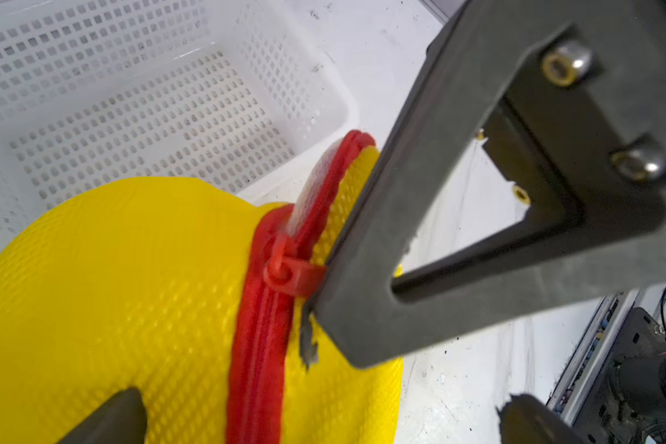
Find the offset of the white perforated basket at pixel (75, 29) from the fingertip point, expressed in the gripper frame.
a. 25.8 cm right / 6.3 cm up / 35.2 cm forward b. 25.8 cm left / 6.3 cm down / 35.2 cm forward c. 25.8 cm left / 6.3 cm up / 35.2 cm forward d. 25.8 cm right / 6.3 cm down / 35.2 cm forward
Answer: c
